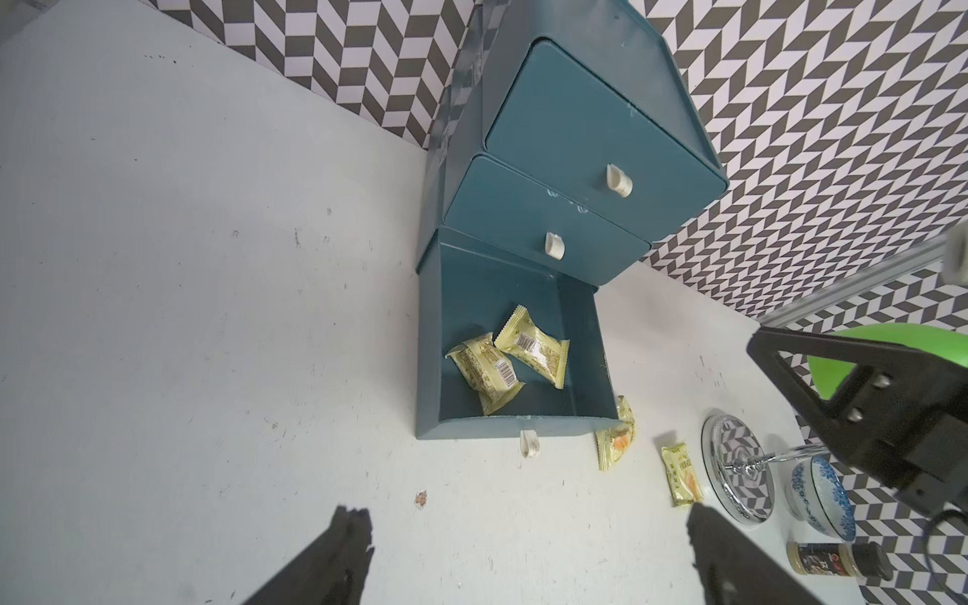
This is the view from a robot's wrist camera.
* **the teal drawer chest vertical offset from gripper line, tool frame (cm; positive means down):** -7.1
* **sideways move to the teal drawer chest (cm; count left as positive):** -4.8
* **TCP lateral offset to the bottom drawer at (475, 280) (cm; use signs: + is left):** +3.7
* **tool tip to the teal drawer chest along axis (cm):** 20.7
